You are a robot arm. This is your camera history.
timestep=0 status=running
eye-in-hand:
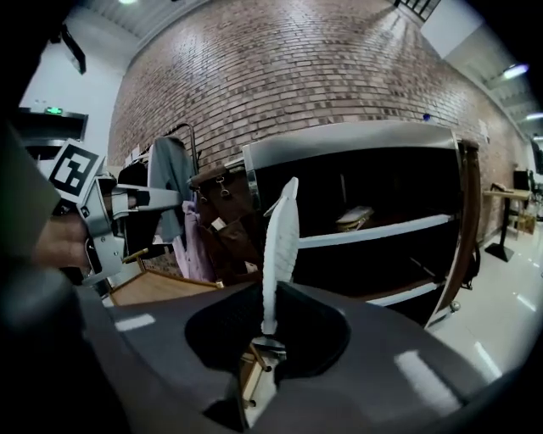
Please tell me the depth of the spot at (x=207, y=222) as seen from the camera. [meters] approx. 0.457 meters
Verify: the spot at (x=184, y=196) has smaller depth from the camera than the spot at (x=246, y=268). no
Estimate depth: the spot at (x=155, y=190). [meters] approx. 0.137 meters
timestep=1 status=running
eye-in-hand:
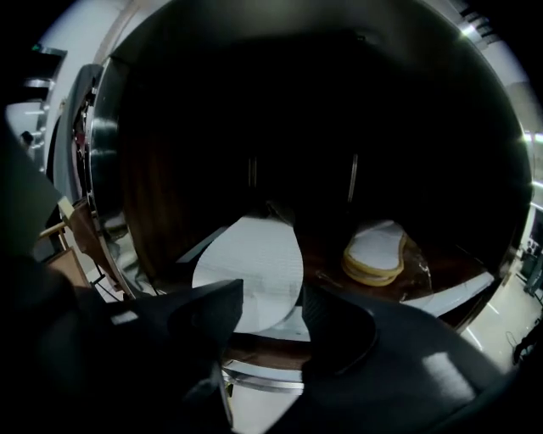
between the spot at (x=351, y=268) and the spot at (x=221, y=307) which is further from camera the spot at (x=351, y=268)
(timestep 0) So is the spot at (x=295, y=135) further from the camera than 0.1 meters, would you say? yes
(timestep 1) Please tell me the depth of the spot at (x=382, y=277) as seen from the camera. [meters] approx. 0.122 meters
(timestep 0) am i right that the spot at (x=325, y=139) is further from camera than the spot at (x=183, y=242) no
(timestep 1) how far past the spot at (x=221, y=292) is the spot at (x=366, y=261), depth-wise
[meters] approx. 0.079 meters
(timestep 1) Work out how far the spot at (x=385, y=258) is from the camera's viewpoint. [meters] approx. 0.134 meters
